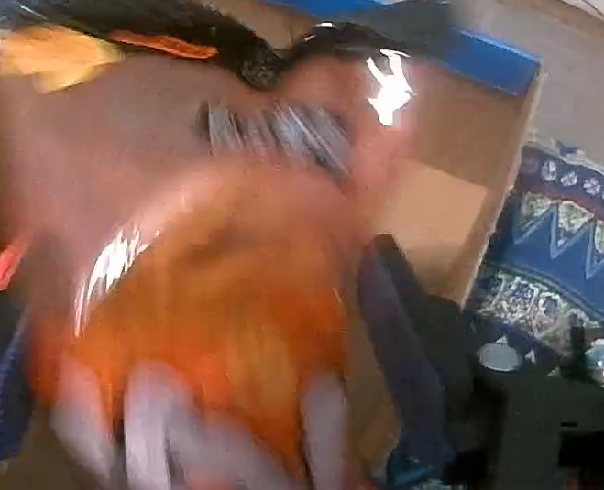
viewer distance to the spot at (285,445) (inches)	4.1
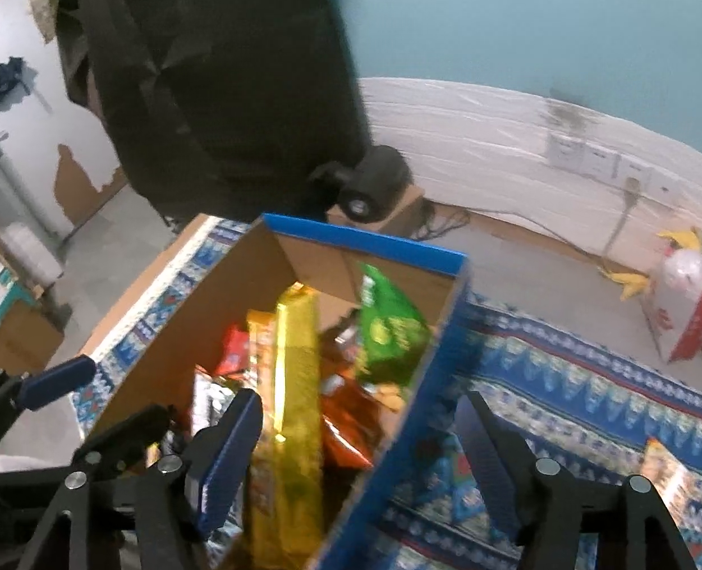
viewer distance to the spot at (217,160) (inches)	24.4
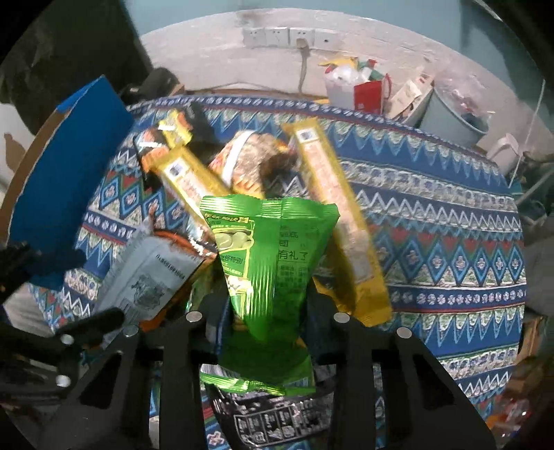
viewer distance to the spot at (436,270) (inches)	6.6
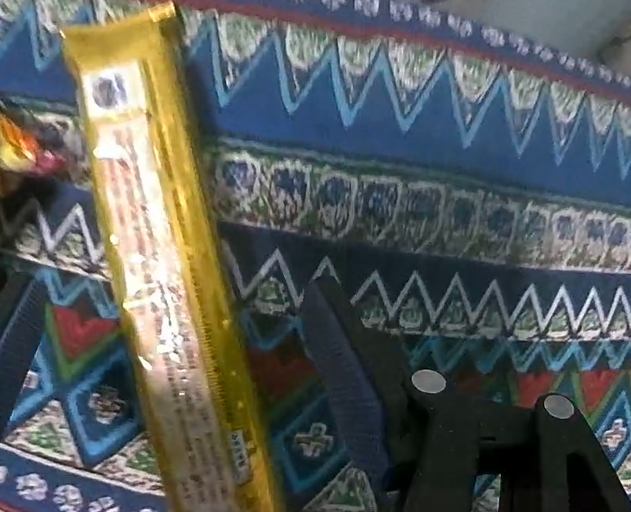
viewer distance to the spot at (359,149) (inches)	6.8
